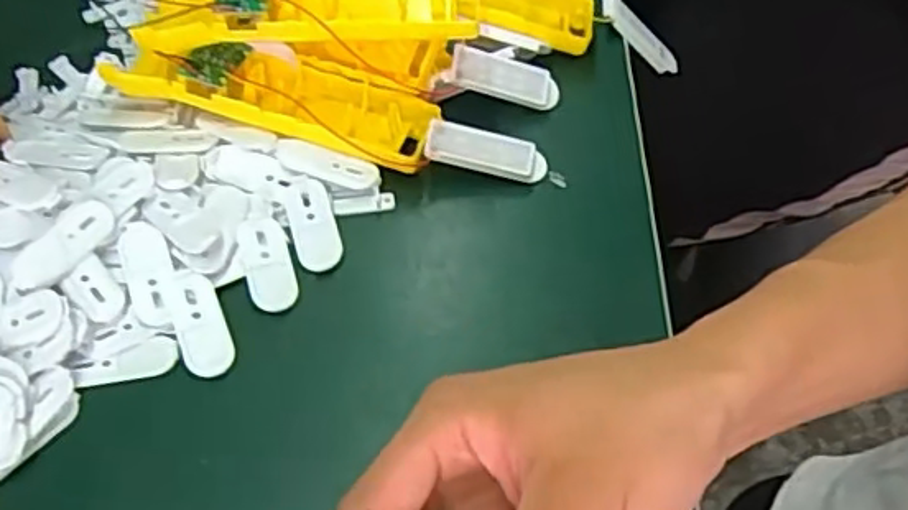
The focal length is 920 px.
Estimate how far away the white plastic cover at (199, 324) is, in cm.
37.6
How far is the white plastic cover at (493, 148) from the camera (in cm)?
43.9
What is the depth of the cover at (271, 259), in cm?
40.3
